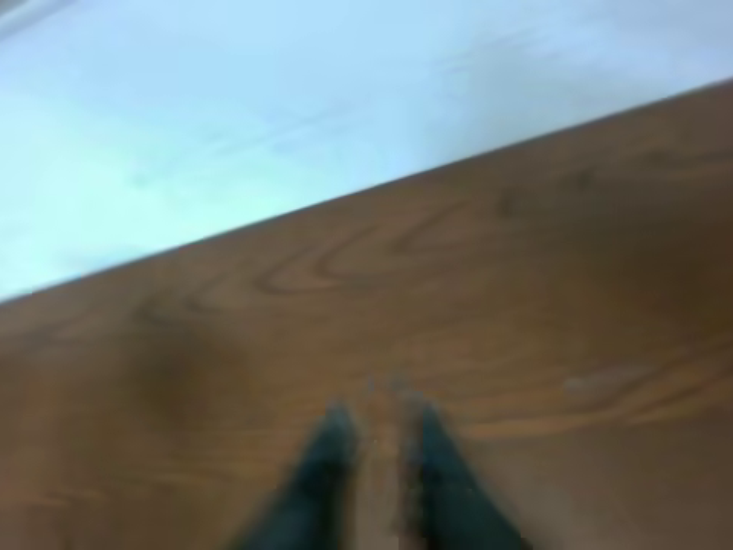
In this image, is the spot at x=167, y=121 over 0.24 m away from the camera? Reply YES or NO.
YES

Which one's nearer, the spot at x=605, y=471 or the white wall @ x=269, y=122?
spot at x=605, y=471

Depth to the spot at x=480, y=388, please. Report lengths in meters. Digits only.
0.507

